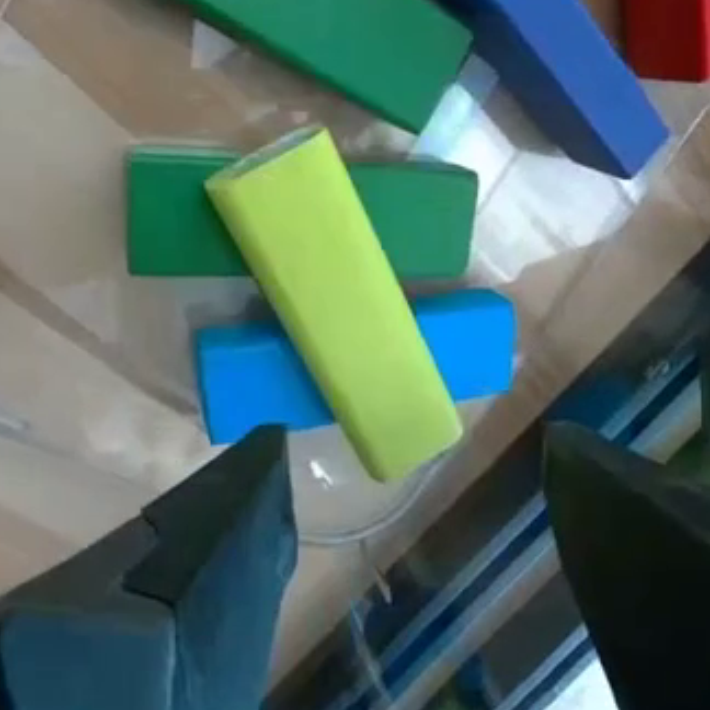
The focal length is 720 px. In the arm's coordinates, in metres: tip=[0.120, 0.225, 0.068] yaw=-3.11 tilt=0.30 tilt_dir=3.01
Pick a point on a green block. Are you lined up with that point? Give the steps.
Green block: at (417, 193)
Going straight down, the gripper lands at: (353, 341)
Offset right in the image ≈ 0.018 m
Offset up in the image ≈ 0.027 m
Image right, in the arm's axes = (cos(yaw), sin(yaw)) = (cos(-3.11), sin(-3.11)) = (-1.000, -0.032)
Image up, in the arm's axes = (-sin(yaw), cos(yaw)) = (0.032, -1.000)
Move = offset right × image right + offset up × image up = 0.018 × (-1.000, -0.032) + 0.027 × (0.032, -1.000) = (-0.017, -0.028) m
New position = tip + move = (0.120, 0.225) + (-0.017, -0.028) = (0.103, 0.197) m
Distance to move = √((-0.017)² + (-0.028)²) = 0.033 m
Lined up (within 0.02 m)? 0.033 ≥ 0.02, so no
